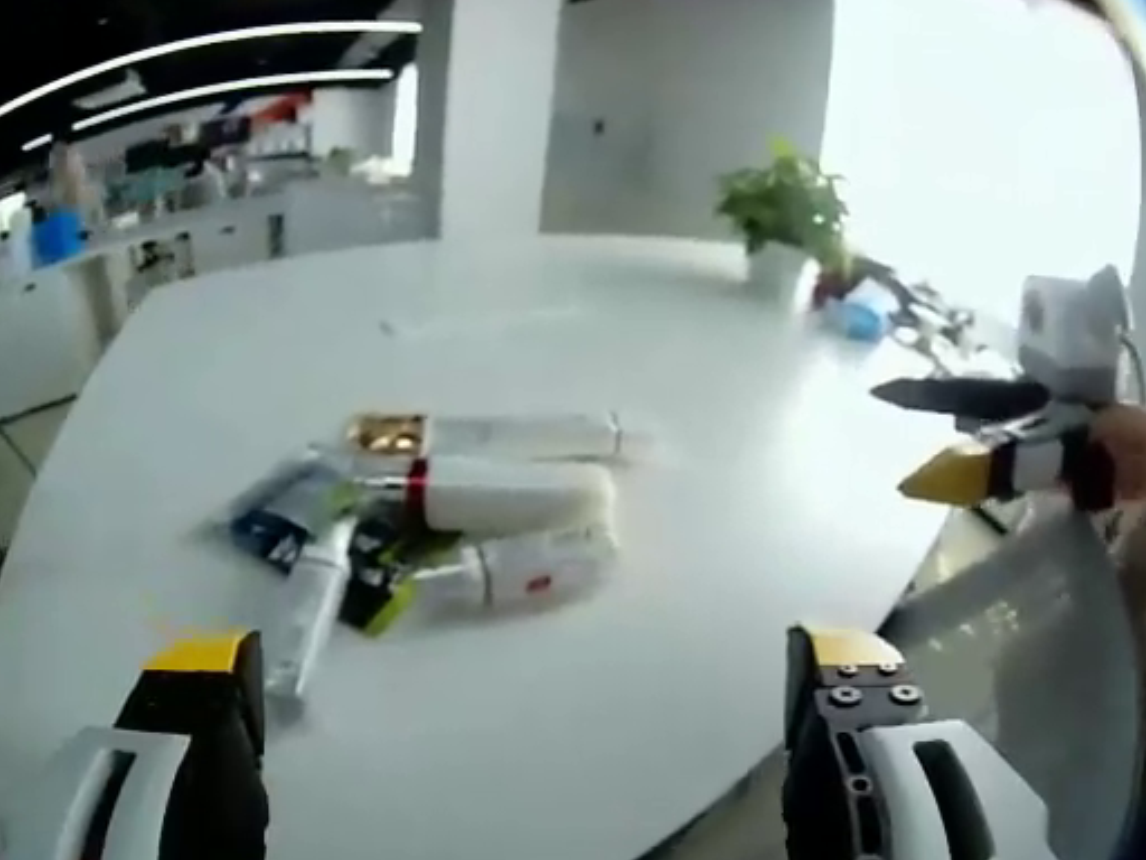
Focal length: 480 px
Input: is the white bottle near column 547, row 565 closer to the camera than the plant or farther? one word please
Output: Closer
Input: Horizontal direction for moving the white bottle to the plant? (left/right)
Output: Right
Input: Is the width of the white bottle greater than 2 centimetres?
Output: Yep
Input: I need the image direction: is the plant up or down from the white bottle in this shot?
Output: Up
